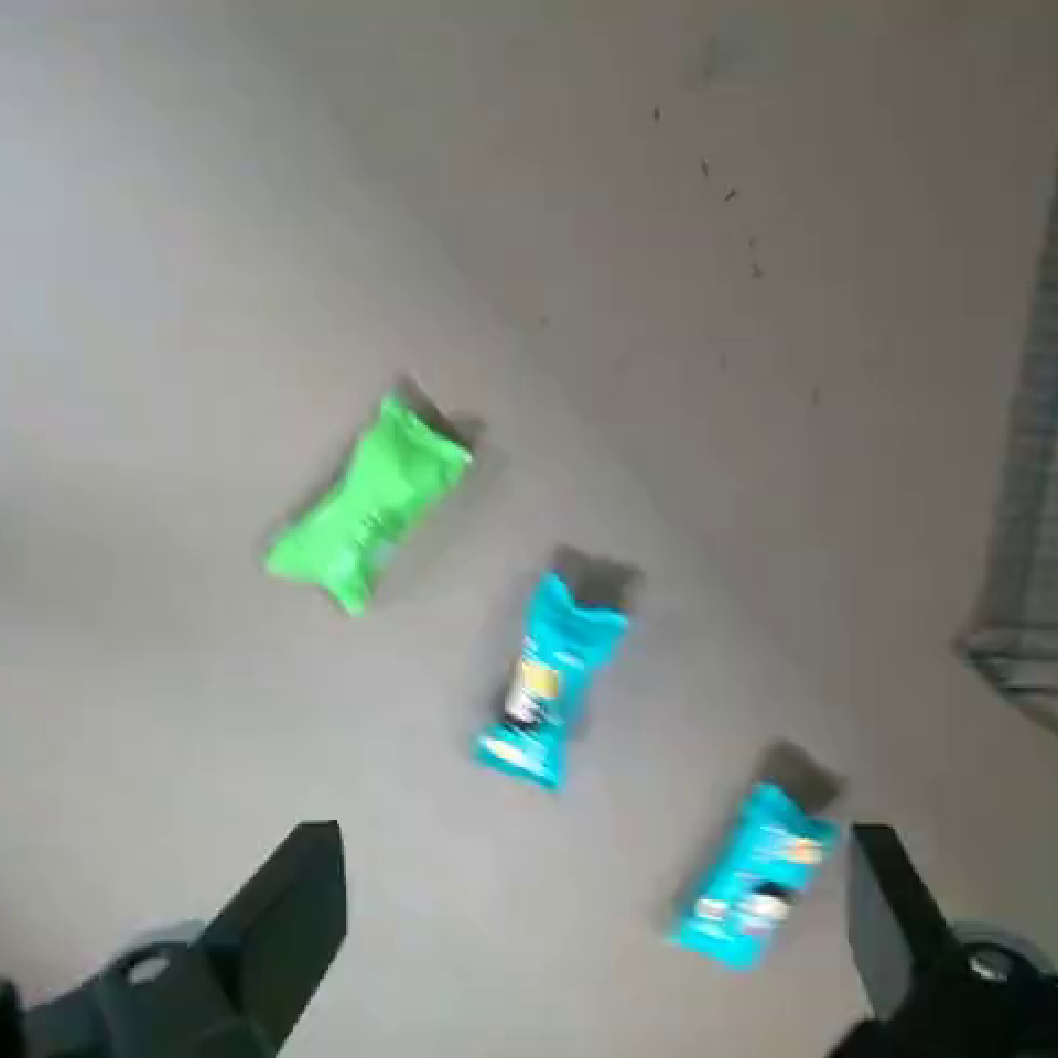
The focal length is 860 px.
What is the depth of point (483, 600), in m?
0.512
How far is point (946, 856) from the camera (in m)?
0.550
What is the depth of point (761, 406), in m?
0.481
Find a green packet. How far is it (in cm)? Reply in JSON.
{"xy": [404, 468], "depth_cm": 47.9}
